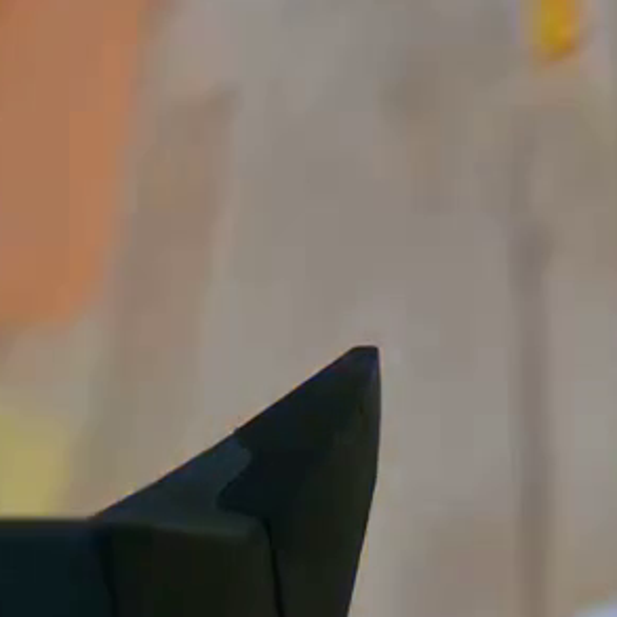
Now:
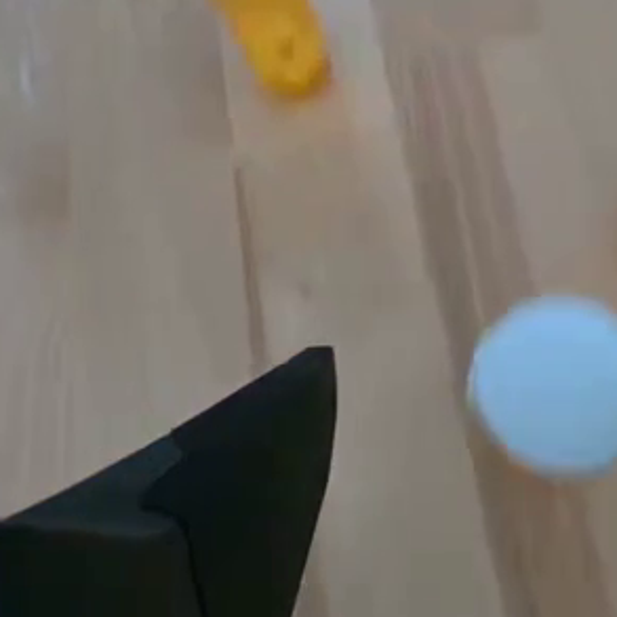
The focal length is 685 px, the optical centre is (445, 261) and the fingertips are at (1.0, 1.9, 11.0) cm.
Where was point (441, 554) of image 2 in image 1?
[608, 314]
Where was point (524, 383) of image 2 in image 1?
out of view
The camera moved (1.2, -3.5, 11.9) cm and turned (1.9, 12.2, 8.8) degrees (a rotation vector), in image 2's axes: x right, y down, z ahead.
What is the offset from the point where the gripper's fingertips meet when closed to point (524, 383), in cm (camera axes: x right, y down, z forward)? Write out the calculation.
In image 1: out of view, so can't triangulate
Estimated depth ≈ 10.2 cm
Right of the camera = (x − centre x) × depth ÷ focal length = (524 − 445) × 10.2 ÷ 685 = 1.2 cm
Down from the camera = (y − centre y) × depth ÷ focal length = (383 − 261) × 10.2 ÷ 685 = 1.8 cm
Offset = (right, down, depth) − fingertips = (1.2, 1.8, 10.2) − (1.0, 1.9, 11.0) = (0.2, -0.1, -0.8) cm
Is that point where the fingertips would close? yes
